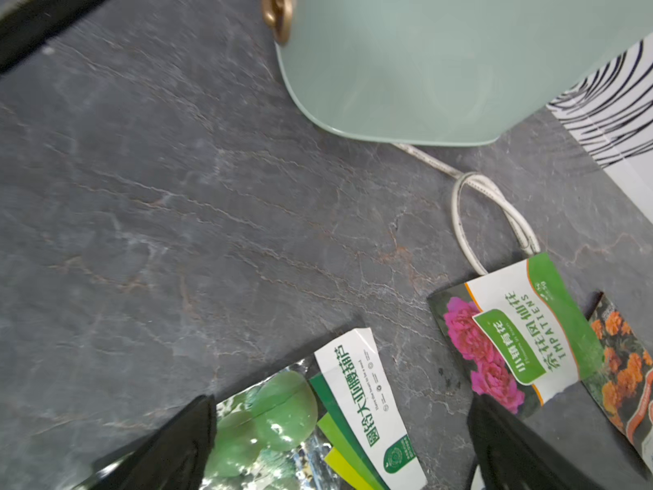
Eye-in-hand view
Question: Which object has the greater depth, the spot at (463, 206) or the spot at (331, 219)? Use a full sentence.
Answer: Between the spot at (463, 206) and the spot at (331, 219), the object deeper in the scene is the spot at (463, 206).

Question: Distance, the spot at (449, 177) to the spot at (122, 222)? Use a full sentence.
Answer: From the spot at (449, 177) to the spot at (122, 222) it is 263 millimetres.

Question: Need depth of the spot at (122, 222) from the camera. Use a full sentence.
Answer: The distance between the lens and the spot at (122, 222) is 169 millimetres.

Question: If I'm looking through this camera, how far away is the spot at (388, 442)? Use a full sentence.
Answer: The spot at (388, 442) lies at roughly 192 millimetres from the camera.

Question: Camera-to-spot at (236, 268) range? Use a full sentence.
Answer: The distance from the camera to the spot at (236, 268) is 184 millimetres.

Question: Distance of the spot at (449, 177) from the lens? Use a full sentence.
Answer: From the viewpoint of this photo, the spot at (449, 177) is 262 millimetres away.

